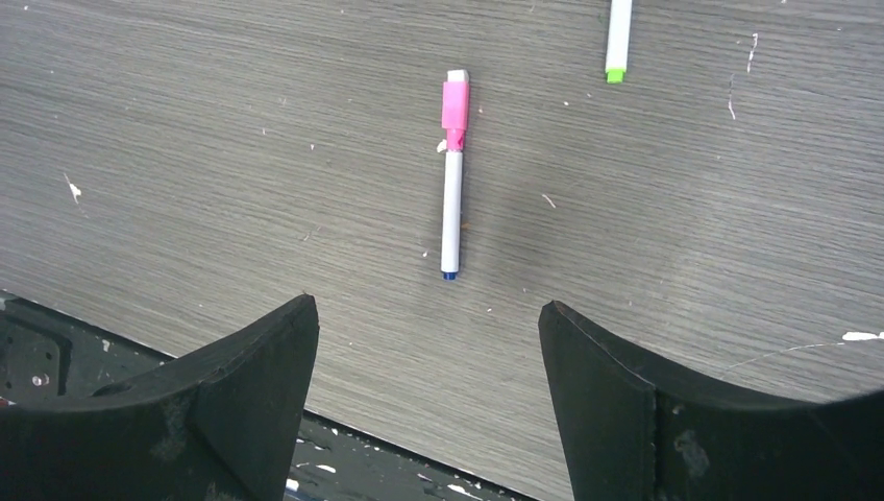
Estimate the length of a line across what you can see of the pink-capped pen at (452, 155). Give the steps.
True size ≈ 11.2 cm
Endpoints: (447, 279), (456, 70)
Size in the image = √((456 − 447)² + (279 − 70)²) = 209 px
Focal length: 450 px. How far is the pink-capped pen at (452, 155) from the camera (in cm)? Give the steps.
Distance = focal length × true size ÷ size in the image = 450 × 11.2 ÷ 209 = 24.1 cm
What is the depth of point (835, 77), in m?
0.203
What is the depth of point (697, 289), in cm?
23.1
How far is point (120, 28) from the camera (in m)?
0.295
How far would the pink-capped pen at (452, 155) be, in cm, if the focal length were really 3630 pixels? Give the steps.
Distance = focal length × true size ÷ size in the image = 3630 × 11.2 ÷ 209 = 194.5 cm
